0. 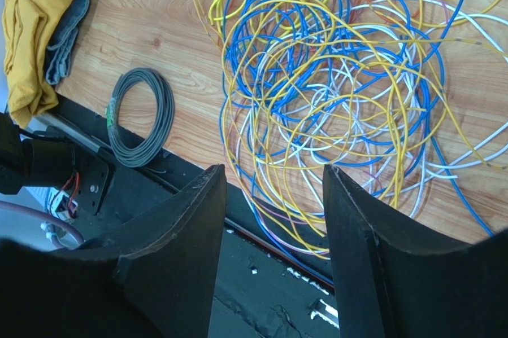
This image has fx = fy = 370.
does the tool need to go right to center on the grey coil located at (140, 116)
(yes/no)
No.
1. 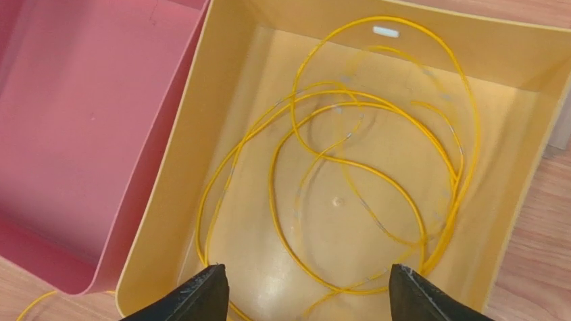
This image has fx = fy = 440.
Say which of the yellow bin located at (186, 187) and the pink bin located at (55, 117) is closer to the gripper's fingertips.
The yellow bin.
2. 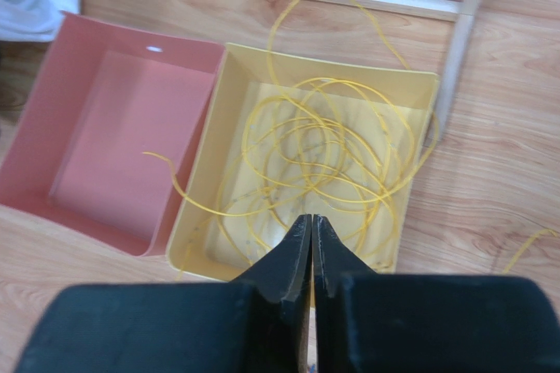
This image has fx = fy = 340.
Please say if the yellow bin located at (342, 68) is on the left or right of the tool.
Right.
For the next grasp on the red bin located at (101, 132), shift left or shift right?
Left.
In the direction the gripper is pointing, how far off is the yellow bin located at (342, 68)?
16.8cm.
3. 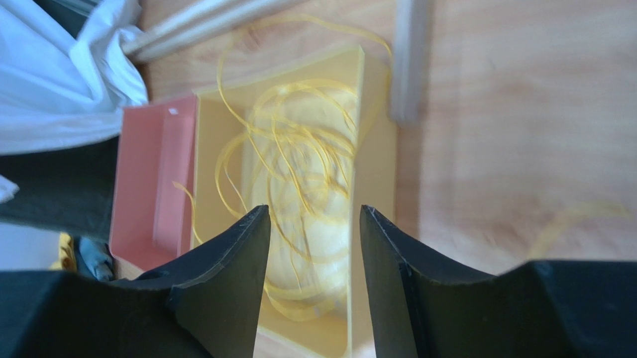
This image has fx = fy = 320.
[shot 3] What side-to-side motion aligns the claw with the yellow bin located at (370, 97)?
3.7cm right.
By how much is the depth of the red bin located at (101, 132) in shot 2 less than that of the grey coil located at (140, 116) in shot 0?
8.0cm.
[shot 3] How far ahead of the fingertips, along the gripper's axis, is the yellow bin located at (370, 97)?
9.2cm.
